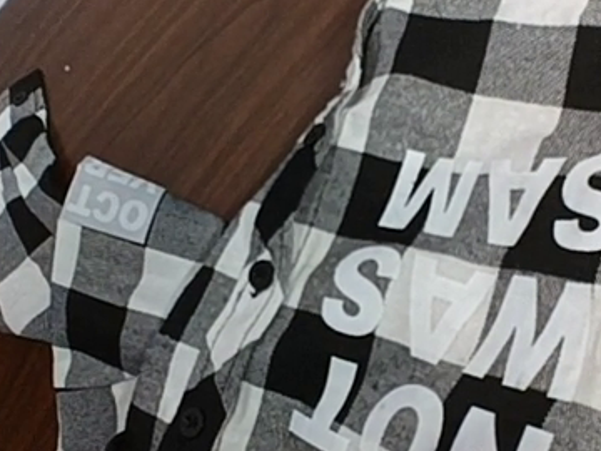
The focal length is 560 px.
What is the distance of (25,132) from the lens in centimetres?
34.9

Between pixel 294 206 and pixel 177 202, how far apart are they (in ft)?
0.27

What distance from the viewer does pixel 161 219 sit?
28.0 centimetres

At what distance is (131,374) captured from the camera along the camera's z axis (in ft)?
0.89

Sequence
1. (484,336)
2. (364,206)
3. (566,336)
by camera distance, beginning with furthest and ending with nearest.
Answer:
(364,206), (484,336), (566,336)

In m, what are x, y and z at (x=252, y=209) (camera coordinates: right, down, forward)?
(-0.021, -0.007, 0.250)

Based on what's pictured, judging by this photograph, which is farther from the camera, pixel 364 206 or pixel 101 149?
pixel 101 149

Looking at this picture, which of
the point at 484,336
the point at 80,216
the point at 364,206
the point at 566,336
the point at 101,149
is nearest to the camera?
the point at 566,336

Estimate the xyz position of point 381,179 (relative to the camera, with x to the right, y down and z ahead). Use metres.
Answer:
(0.033, -0.019, 0.231)

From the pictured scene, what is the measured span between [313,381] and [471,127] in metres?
0.12

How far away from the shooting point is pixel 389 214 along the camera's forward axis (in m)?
0.22

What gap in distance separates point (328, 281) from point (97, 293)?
13.3 cm

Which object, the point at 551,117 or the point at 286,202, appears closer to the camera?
the point at 551,117

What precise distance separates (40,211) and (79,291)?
65 millimetres

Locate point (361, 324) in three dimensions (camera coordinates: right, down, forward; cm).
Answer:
(2.2, 3.6, 20.1)

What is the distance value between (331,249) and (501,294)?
7.7cm

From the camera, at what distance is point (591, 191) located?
163 mm

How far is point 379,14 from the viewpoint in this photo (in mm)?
243

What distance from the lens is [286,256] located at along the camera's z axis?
229 mm

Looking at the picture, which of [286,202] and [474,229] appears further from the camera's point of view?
[286,202]

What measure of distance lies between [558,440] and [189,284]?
0.557ft

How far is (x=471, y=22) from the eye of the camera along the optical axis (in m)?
0.23

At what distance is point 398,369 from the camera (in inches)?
7.53
